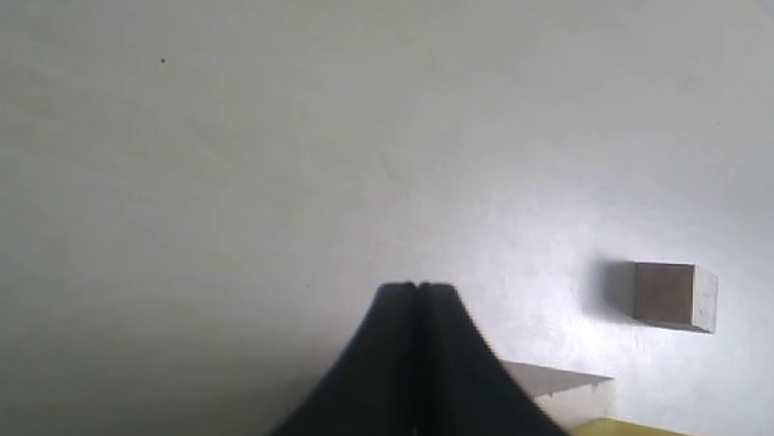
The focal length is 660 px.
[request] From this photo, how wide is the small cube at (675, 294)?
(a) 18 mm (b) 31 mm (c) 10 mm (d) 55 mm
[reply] (d) 55 mm
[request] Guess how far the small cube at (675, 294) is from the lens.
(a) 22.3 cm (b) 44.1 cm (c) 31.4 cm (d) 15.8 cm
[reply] (b) 44.1 cm
